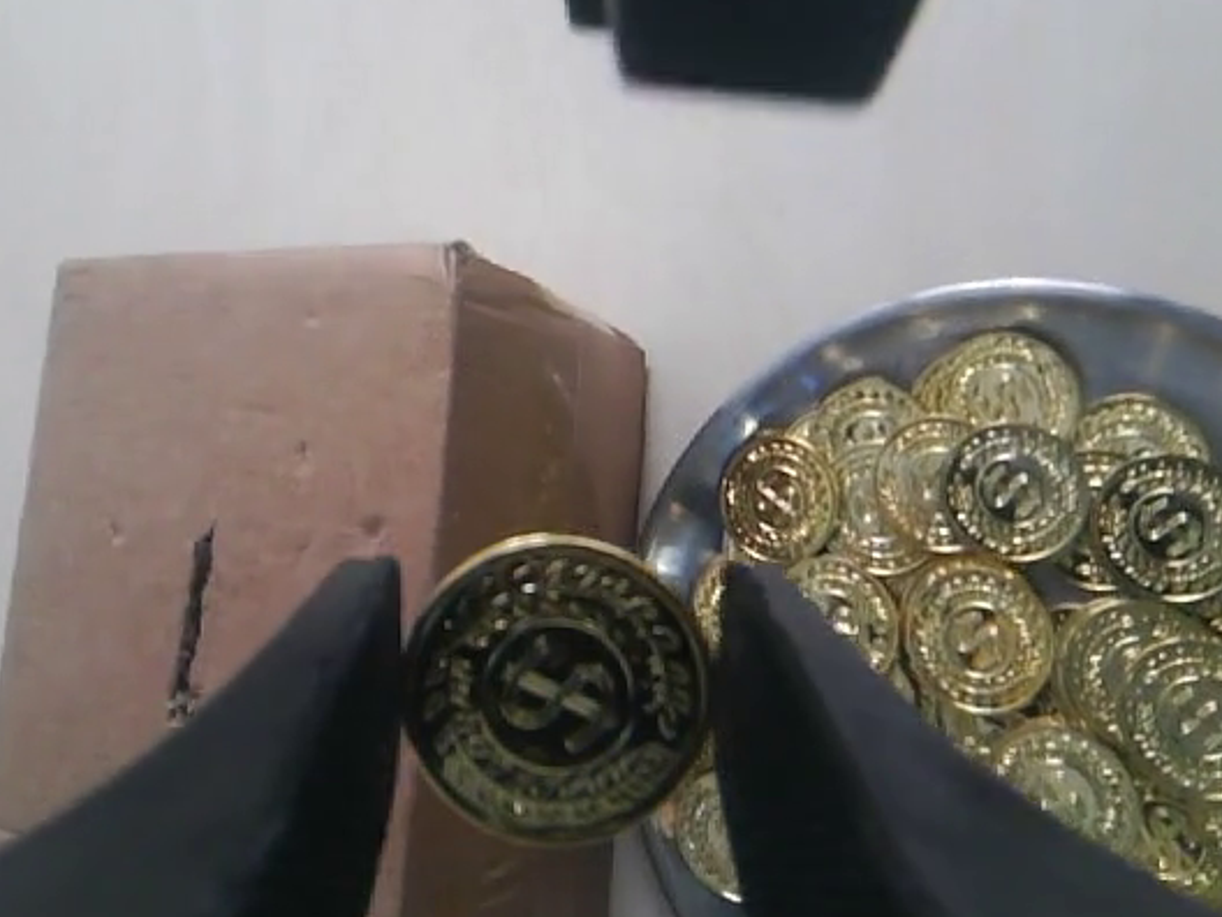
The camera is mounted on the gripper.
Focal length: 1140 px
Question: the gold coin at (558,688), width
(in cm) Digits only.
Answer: 3.0

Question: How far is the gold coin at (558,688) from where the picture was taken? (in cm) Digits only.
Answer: 11.1

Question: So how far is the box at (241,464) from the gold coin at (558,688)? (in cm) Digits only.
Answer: 18.0

